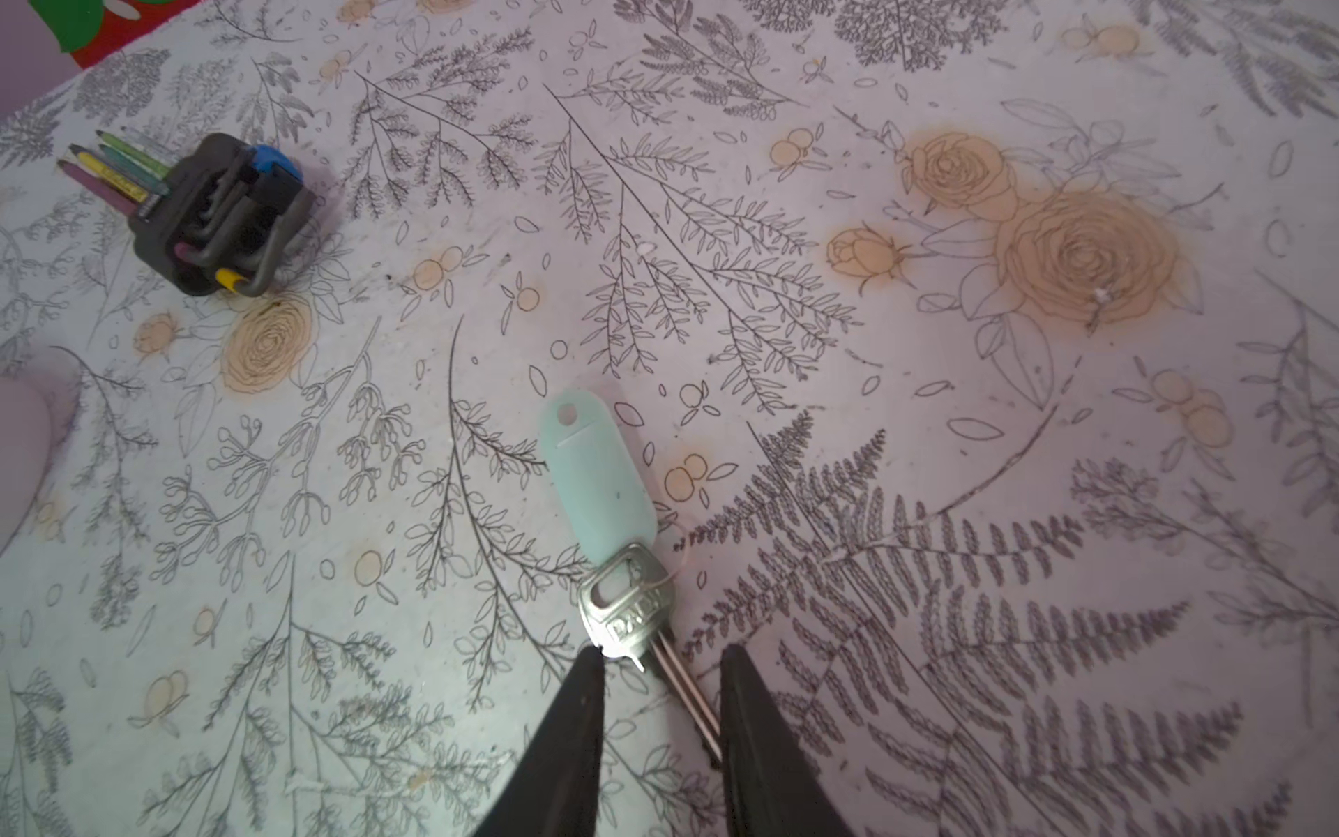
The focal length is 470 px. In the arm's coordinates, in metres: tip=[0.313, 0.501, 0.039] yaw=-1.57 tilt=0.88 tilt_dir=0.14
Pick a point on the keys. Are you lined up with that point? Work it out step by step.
Keys: pixel (626, 612)
Where the gripper would land if lowered vertically: (670, 666)
Offset right in the image ≈ -0.010 m
Offset up in the image ≈ 0.011 m
Image right, in the arm's axes = (cos(yaw), sin(yaw)) = (cos(-1.57), sin(-1.57)) = (0.001, -1.000)
Image up, in the arm's axes = (-sin(yaw), cos(yaw)) = (1.000, 0.001)
Move = offset right × image right + offset up × image up = -0.010 × (0.001, -1.000) + 0.011 × (1.000, 0.001) = (0.011, 0.010) m
Goal = tip + move = (0.313, 0.501) + (0.011, 0.010) = (0.324, 0.511) m
Length of the move = √(0.011² + 0.010²) = 0.015 m
Lined up (within 0.02 m)? 0.015 < 0.02, so yes
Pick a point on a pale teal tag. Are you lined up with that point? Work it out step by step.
Pale teal tag: pixel (598, 478)
Where the gripper would land if lowered vertically: (670, 666)
Offset right in the image ≈ -0.017 m
Offset up in the image ≈ 0.041 m
Image right, in the arm's axes = (cos(yaw), sin(yaw)) = (cos(-1.57), sin(-1.57)) = (0.001, -1.000)
Image up, in the arm's axes = (-sin(yaw), cos(yaw)) = (1.000, 0.001)
Move = offset right × image right + offset up × image up = -0.017 × (0.001, -1.000) + 0.041 × (1.000, 0.001) = (0.041, 0.017) m
Goal = tip + move = (0.313, 0.501) + (0.041, 0.017) = (0.354, 0.518) m
Length of the move = √(0.041² + 0.017²) = 0.044 m
Lined up (within 0.02 m)? 0.044 ≥ 0.02, so no
